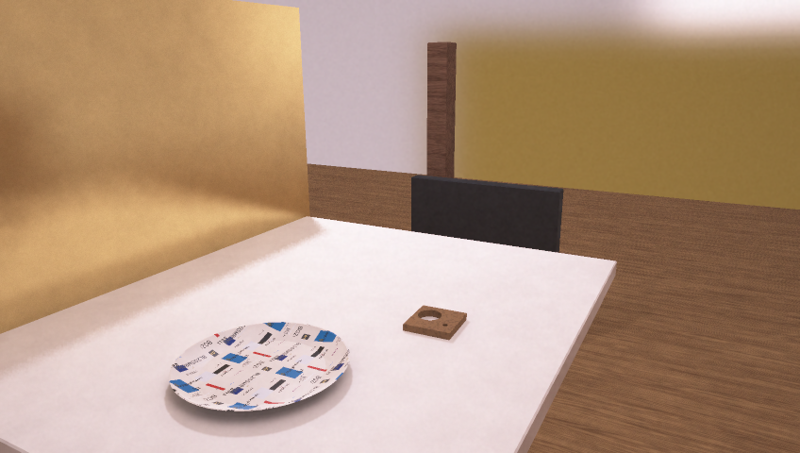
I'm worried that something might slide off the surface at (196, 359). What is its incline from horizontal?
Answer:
approximately 23 degrees
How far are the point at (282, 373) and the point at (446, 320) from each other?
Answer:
approximately 9 inches
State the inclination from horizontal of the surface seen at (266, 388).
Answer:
approximately 0 degrees
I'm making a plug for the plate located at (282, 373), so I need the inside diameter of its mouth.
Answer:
approximately 8 inches
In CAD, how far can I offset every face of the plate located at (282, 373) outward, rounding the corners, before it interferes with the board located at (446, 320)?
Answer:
approximately 4 inches
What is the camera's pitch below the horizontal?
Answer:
approximately 16 degrees
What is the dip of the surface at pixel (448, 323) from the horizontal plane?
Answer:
approximately 1 degree
